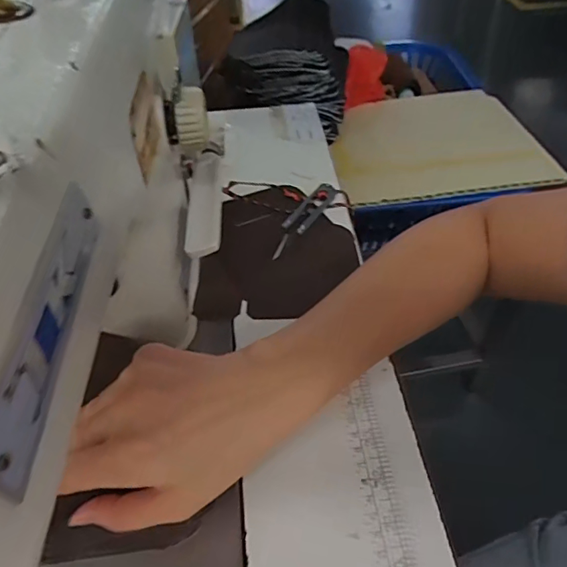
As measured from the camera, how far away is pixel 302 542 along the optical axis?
27.5 centimetres

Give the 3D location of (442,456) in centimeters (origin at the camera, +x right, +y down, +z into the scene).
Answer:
(33.9, 36.9, 106.5)

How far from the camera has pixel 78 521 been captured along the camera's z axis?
251 millimetres

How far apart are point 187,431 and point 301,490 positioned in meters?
0.098

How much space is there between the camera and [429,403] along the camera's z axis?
1.072m

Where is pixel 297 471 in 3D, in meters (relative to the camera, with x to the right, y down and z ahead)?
(0.008, 0.113, 0.301)

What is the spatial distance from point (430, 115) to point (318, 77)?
0.272 meters

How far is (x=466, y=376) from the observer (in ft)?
3.580

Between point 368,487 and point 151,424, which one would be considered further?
point 368,487

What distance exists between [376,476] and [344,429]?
0.111 feet

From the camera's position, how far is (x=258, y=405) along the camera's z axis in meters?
0.251

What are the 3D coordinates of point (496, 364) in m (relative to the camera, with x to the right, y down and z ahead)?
(0.461, 0.176, 1.076)

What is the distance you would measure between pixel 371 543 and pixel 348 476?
38mm

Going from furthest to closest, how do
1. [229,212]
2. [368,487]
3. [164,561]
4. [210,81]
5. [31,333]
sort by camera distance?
1. [210,81]
2. [229,212]
3. [368,487]
4. [164,561]
5. [31,333]

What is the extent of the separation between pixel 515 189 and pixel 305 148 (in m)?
0.297

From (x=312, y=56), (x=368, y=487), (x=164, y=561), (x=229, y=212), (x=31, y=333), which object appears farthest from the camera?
(x=312, y=56)

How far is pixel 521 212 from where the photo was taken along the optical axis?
1.128ft

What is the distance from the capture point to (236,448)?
24.6cm

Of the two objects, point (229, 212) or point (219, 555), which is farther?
point (229, 212)

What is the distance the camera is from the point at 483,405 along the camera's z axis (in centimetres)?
114.6

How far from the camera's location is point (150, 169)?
0.279 meters

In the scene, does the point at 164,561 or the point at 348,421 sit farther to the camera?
the point at 348,421

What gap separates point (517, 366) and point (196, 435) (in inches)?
39.85
